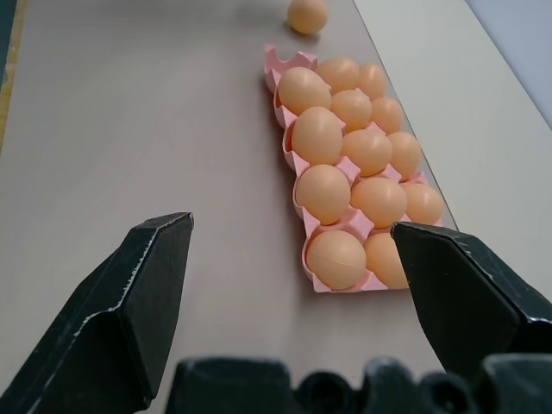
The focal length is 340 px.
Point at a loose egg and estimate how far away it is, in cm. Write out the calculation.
Location: (306, 16)
Opposite edges: (287, 18), (328, 18)
Span in pixels = 328 - 287 = 41 px
True span: about 4.7 cm
Distance = focal length * true span / span in pixels = 340 * 4.7 / 41 = 39.0 cm
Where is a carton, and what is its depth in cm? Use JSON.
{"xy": [279, 64], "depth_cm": 32.0}
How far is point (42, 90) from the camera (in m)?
0.225
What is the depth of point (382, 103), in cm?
31.0
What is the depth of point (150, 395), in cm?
6.8
